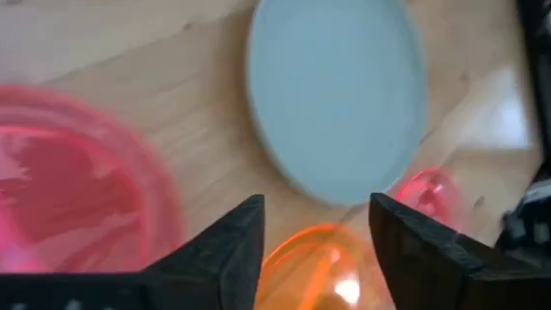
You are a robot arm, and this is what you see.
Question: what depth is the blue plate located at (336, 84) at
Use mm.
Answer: Approximately 264 mm.

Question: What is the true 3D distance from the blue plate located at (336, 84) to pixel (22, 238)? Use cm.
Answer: Somewhere around 22.8 cm.

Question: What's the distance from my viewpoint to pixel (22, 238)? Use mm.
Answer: Roughly 153 mm from the viewpoint.

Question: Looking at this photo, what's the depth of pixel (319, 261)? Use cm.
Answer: It's about 26.0 cm away.

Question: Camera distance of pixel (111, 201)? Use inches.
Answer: 6.8 in, roughly.

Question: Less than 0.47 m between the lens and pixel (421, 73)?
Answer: Yes

